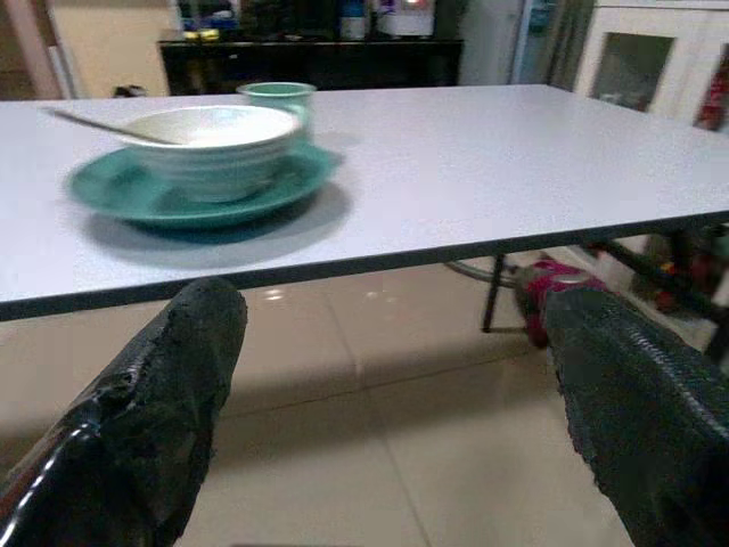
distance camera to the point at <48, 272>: 312 millimeters.
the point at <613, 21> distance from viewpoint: 1181 millimeters.
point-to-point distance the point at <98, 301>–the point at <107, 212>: 72 millimeters.
